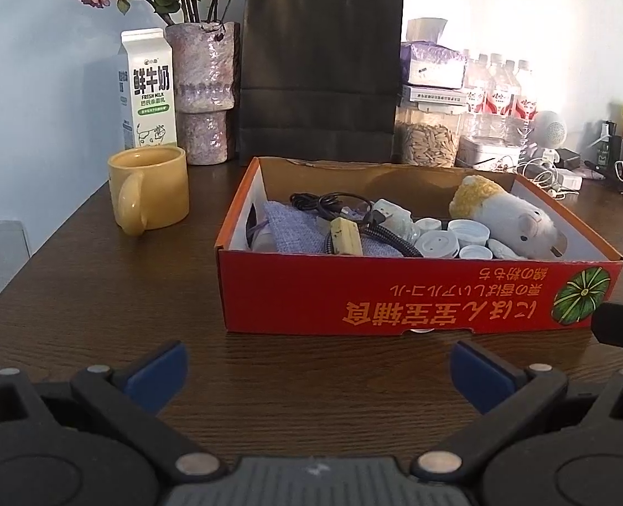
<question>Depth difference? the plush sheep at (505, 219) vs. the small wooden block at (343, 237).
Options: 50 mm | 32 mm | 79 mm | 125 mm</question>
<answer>50 mm</answer>
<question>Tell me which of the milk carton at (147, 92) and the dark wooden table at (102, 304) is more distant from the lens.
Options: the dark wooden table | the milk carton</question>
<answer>the milk carton</answer>
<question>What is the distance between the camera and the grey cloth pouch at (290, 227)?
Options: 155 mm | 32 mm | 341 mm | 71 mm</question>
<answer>341 mm</answer>
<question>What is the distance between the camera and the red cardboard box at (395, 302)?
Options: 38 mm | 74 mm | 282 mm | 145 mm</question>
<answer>282 mm</answer>
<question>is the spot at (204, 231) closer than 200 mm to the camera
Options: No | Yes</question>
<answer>No</answer>
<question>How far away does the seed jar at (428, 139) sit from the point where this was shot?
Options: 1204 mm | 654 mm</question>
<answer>654 mm</answer>
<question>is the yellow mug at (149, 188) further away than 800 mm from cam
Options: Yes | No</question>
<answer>No</answer>
